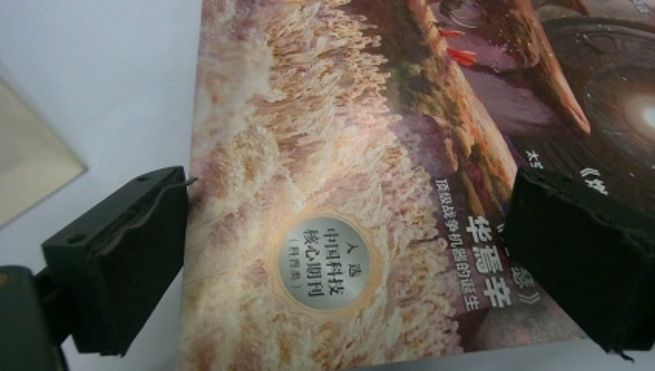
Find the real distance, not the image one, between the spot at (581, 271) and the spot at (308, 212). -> Close to 0.063 m.
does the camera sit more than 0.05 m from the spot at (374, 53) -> Yes.
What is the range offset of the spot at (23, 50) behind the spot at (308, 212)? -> 0.046 m farther.
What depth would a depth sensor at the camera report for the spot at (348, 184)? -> 0.095 m or so.
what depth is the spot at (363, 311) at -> Close to 0.082 m.
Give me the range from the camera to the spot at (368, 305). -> 0.083 m or so.
